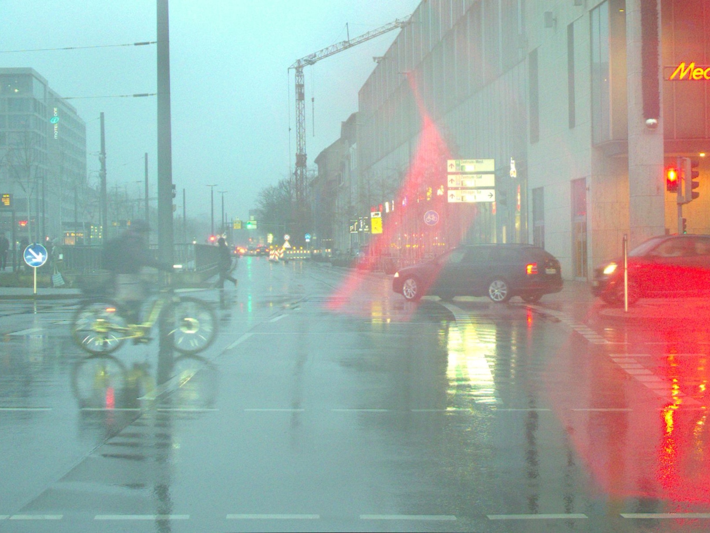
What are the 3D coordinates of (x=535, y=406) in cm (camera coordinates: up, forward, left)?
(-518, 5663, -670)

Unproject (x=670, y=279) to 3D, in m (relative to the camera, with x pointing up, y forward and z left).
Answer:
(-0.28, 32.71, -6.77)

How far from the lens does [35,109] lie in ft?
128

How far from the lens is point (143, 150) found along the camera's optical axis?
1556 inches

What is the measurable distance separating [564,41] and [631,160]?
321 inches

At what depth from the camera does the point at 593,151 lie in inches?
2073

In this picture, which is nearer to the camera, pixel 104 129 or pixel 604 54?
pixel 104 129

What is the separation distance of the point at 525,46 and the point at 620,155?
23.7ft

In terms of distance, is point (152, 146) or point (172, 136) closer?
point (152, 146)

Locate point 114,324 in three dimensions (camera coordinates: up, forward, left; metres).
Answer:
(-0.71, 18.68, 2.96)

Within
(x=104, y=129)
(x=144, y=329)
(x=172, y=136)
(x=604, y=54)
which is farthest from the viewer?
(x=604, y=54)

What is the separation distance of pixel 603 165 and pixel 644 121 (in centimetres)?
567

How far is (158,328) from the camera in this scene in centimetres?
1867

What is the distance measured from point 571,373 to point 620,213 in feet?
25.6

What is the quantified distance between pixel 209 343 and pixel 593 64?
119 ft

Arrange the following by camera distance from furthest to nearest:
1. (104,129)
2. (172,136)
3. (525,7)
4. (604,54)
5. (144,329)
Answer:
(525,7), (604,54), (172,136), (104,129), (144,329)

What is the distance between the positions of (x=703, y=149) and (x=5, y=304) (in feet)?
74.9

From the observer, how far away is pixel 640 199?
167 feet

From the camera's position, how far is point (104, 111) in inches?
1545

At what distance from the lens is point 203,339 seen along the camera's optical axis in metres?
18.8

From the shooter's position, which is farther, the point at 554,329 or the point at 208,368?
the point at 554,329

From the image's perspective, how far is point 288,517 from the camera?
8.14 m

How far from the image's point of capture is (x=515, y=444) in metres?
56.4
